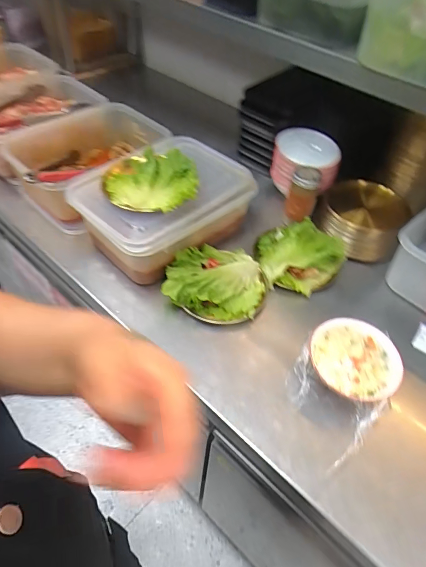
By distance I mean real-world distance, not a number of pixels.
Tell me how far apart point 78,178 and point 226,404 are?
0.480 meters

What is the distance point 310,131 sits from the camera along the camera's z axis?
2.606ft

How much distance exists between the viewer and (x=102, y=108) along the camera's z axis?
0.853m

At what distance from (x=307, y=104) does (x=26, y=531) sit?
0.792 m

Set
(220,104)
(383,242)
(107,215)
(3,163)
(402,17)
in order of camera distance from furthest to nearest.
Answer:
(220,104), (3,163), (383,242), (107,215), (402,17)

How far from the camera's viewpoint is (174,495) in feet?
3.857

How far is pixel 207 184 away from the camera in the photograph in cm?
70.8

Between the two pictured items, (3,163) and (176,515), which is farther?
(176,515)

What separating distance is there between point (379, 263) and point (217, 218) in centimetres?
33.0

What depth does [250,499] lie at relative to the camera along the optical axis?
3.708 feet

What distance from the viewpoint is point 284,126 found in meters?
0.808

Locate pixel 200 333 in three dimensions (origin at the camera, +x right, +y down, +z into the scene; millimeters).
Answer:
(-20, 83, 625)

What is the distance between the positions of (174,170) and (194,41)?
0.504 metres

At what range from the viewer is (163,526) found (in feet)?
3.724

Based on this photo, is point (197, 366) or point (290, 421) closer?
point (290, 421)

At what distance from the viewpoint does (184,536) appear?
3.683ft

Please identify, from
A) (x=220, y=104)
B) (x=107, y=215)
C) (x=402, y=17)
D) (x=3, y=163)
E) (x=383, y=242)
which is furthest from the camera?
(x=220, y=104)

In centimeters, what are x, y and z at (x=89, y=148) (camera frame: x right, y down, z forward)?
(-28.6, -31.3, 87.4)

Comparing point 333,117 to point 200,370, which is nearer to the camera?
point 200,370

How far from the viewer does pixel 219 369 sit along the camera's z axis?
1.947ft

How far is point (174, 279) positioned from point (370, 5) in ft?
1.621

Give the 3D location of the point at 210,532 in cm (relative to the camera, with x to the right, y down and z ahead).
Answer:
(-0.8, 74.8, 113.3)

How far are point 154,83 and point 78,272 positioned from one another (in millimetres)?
849
